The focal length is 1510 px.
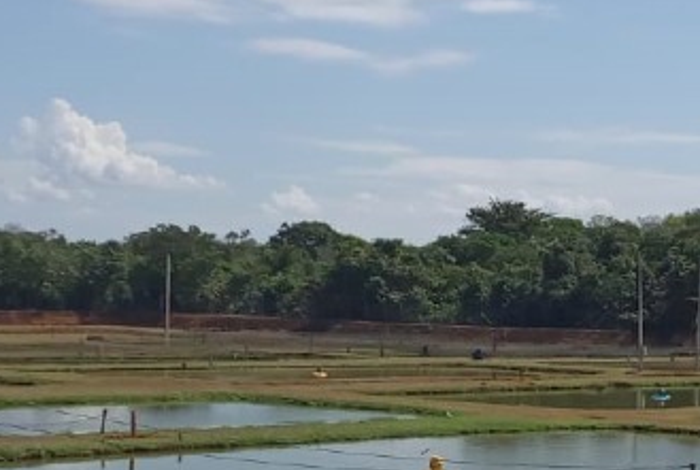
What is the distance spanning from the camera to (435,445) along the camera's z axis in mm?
37455

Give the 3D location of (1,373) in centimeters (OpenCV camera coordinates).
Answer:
(-1310, 520, 5591)

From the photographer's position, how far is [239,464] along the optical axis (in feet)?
106

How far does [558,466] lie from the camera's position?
33.4 metres

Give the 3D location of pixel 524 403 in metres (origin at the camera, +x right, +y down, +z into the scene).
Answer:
(5.77, 5.60, 51.05)

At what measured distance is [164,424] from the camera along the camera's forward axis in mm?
40471

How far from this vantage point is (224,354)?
75295 mm

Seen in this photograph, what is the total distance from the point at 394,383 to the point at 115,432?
22502 mm

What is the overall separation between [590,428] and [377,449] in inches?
330

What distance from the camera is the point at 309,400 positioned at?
4854cm

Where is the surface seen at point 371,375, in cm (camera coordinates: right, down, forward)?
(87, 584, 6308)

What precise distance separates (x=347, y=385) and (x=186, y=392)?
744 cm

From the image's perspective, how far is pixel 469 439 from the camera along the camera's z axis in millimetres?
38870

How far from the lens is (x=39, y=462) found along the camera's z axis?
3126cm

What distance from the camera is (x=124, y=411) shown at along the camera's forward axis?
44070mm
